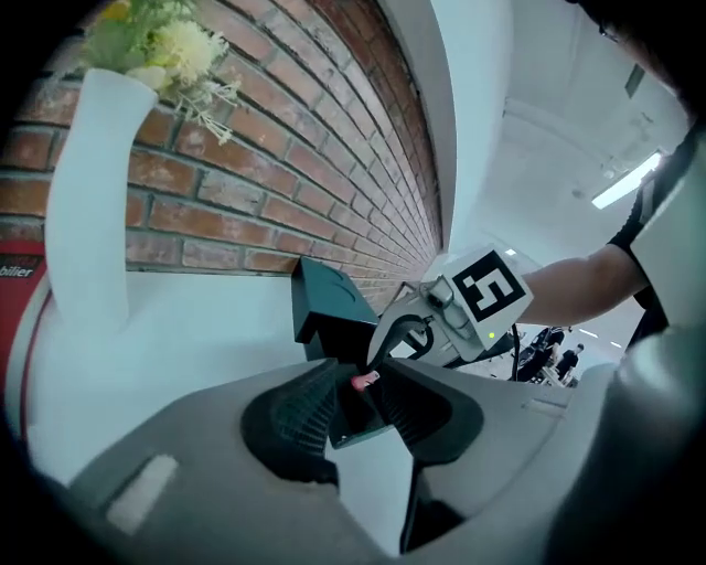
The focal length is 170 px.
Measured from the camera, the spot at pixel 402,164 is 0.542 metres away.
Taking depth into account, the spot at pixel 268,323 and the spot at pixel 372,191 are 0.489 metres apart.
Given the spot at pixel 507,224 and the spot at pixel 299,339, the farther one from the lens is the spot at pixel 507,224.
Looking through the camera, the spot at pixel 268,323 is about 0.258 metres away.
The picture puts the spot at pixel 413,294 at a depth of 0.202 metres.
